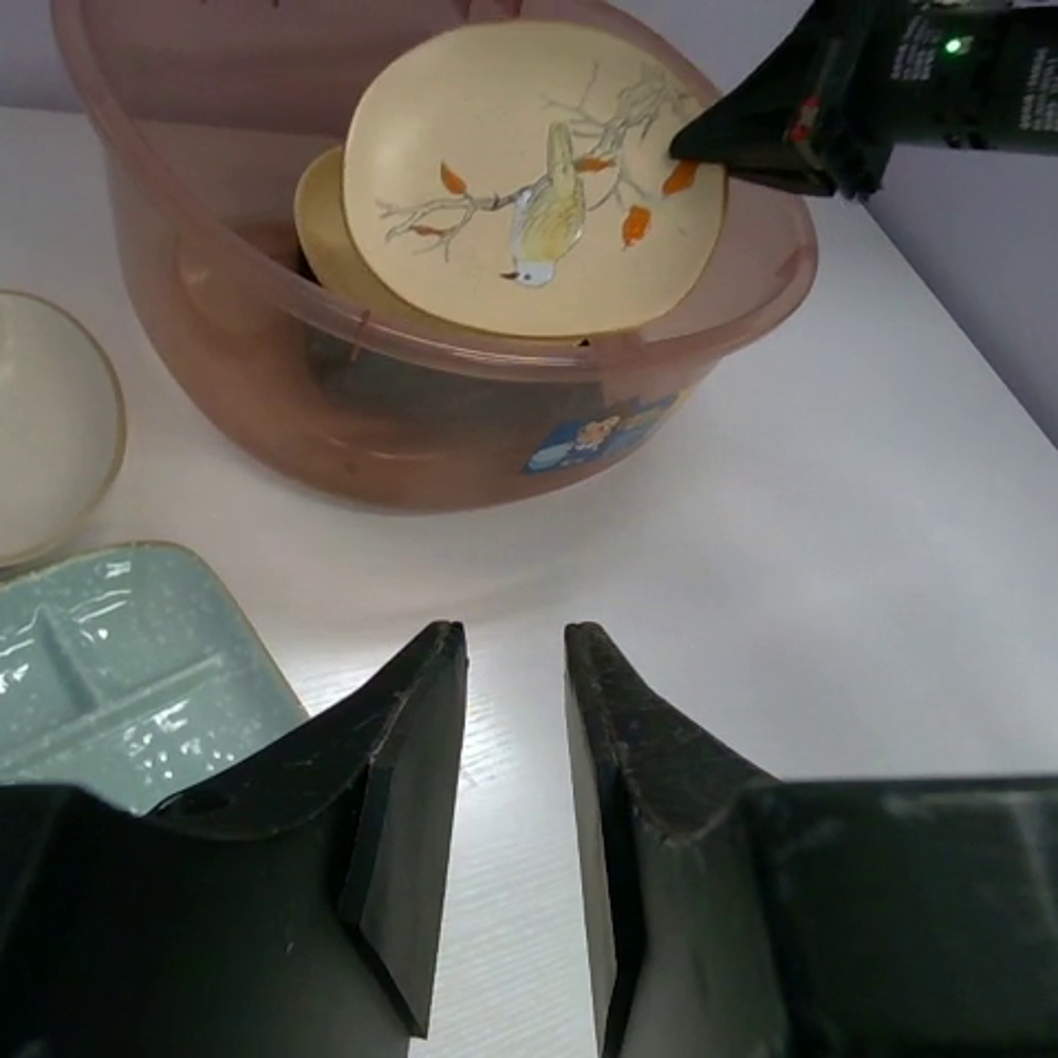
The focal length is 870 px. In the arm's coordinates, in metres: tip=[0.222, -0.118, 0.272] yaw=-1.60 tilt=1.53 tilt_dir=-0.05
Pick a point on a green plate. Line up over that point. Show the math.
Green plate: at (76, 673)
Going straight down, the gripper lands at: (303, 948)
Error right in the image ≈ -0.115 m
Error up in the image ≈ 0.100 m
Image right, in the arm's axes = (cos(yaw), sin(yaw)) = (cos(-1.60), sin(-1.60)) = (-0.029, -1.000)
Image up, in the arm's axes = (-sin(yaw), cos(yaw)) = (1.000, -0.029)
Move = error right × image right + error up × image up = -0.115 × (-0.029, -1.000) + 0.100 × (1.000, -0.029) = (0.103, 0.112) m
Target = tip + move = (0.222, -0.118) + (0.103, 0.112) = (0.325, -0.006) m
Length of the move = √(0.103² + 0.112²) = 0.152 m
Lined up already (within 0.02 m)? 0.152 ≥ 0.02, so no
